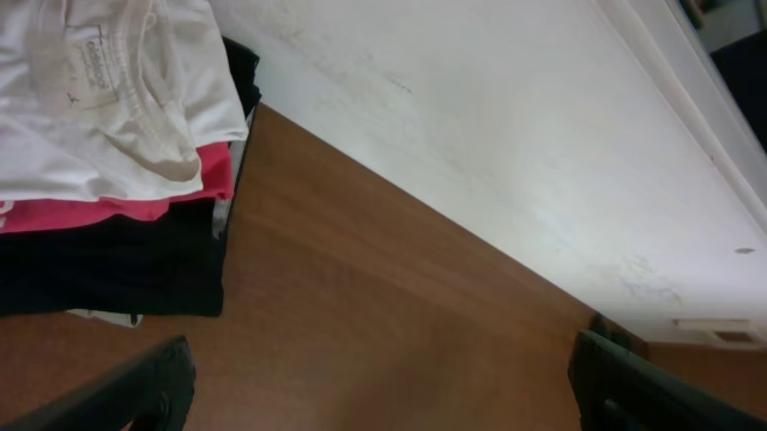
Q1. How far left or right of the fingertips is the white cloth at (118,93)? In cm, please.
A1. Left by 19.8 centimetres.

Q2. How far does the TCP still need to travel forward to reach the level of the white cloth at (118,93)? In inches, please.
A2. 8.9 inches.

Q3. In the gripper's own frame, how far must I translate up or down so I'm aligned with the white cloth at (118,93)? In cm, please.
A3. Up by 2.9 centimetres.

